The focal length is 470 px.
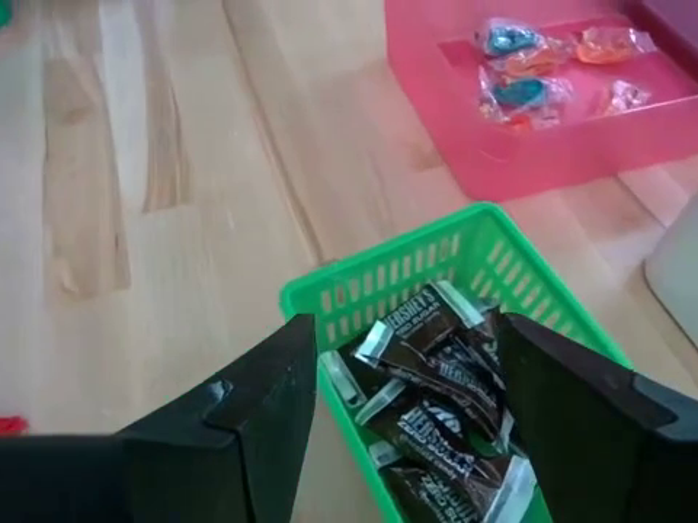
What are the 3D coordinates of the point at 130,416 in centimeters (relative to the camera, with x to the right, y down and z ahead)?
(-10.1, 7.2, 22.4)

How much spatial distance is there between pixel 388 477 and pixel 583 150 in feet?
0.703

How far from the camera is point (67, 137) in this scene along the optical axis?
0.320m

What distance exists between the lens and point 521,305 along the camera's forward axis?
22.3 centimetres

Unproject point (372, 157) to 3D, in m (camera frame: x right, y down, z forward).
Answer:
(0.016, -0.069, 0.316)

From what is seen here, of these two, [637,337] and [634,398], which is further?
[637,337]

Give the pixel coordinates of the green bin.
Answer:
(351, 292)

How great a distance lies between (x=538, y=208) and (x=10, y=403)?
0.994 feet

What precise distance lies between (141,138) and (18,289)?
0.120 meters

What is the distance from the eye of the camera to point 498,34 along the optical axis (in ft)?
1.206

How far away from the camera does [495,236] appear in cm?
22.5

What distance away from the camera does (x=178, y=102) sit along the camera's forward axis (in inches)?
13.39

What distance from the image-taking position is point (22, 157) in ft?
1.011

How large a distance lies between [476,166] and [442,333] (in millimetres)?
105

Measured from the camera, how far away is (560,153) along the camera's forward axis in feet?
0.880

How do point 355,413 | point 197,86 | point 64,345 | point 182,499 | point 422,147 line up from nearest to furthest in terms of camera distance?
point 182,499 → point 355,413 → point 64,345 → point 422,147 → point 197,86

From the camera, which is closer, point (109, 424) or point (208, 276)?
point (109, 424)

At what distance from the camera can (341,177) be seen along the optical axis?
30.6cm
